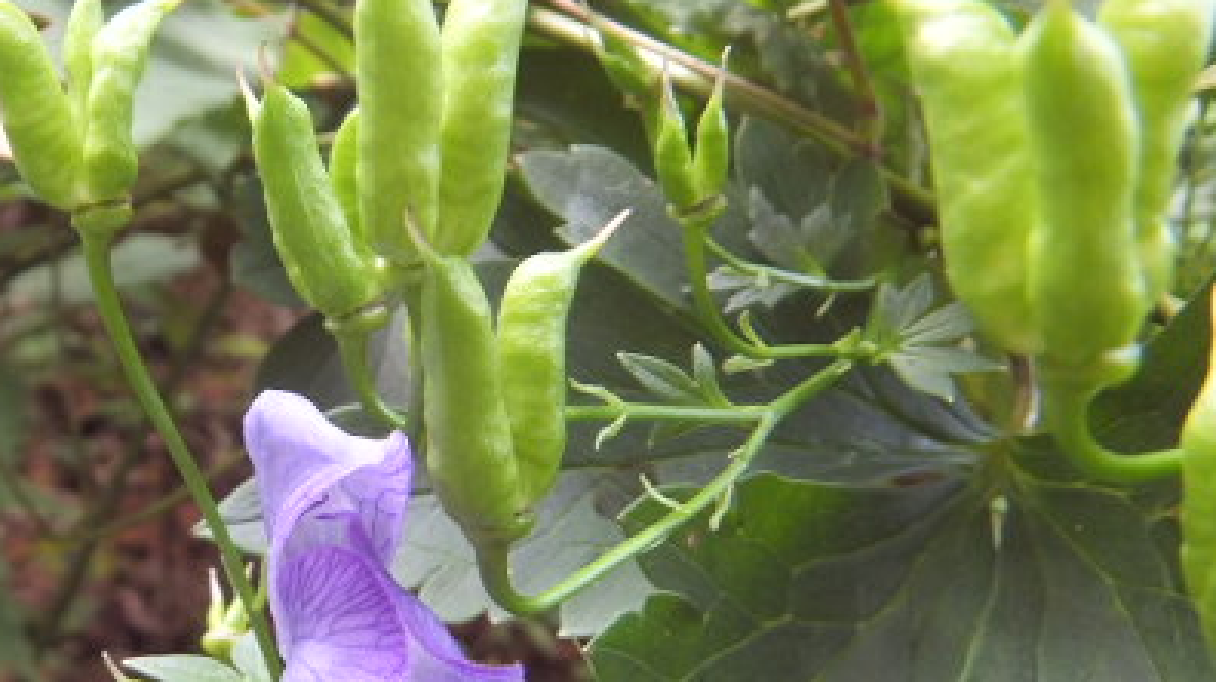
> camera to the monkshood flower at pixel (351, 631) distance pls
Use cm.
16.3 centimetres, roughly.
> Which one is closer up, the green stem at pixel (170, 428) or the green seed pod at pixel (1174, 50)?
The green seed pod is closer to the camera.
